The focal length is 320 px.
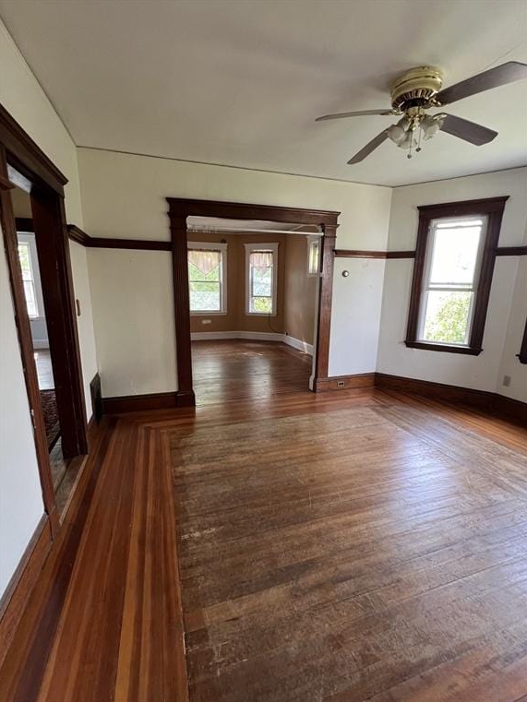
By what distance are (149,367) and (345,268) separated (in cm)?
283

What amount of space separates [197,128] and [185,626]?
3.31 metres

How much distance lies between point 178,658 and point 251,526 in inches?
31.6

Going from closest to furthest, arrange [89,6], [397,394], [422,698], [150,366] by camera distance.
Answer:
[422,698], [89,6], [150,366], [397,394]

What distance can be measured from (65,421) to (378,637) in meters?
2.51

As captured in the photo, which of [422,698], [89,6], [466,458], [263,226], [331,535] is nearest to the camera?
[422,698]

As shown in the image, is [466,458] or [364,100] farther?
[466,458]

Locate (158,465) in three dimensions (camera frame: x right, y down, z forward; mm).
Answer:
(-881, 958, 2693)

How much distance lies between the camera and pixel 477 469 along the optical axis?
2.72 m

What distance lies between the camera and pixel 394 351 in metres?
4.64

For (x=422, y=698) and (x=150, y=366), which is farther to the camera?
(x=150, y=366)

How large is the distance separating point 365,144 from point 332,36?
4.61 ft

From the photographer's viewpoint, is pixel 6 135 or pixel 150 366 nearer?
pixel 6 135

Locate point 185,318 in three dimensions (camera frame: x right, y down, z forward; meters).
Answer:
(-0.89, -0.37, 3.70)

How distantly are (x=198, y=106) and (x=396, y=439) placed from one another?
10.9 ft

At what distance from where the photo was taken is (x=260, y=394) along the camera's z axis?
4413 millimetres

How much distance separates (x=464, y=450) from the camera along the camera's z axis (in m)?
3.02

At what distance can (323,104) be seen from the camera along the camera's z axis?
2259 mm

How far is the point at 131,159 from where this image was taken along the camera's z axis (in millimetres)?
3249

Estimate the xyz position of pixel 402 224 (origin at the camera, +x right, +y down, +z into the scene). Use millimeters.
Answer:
(1872, -1698, 4325)

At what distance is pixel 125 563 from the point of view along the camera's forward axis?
174 centimetres

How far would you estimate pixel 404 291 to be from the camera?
14.6ft

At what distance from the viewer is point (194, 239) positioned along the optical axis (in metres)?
7.71
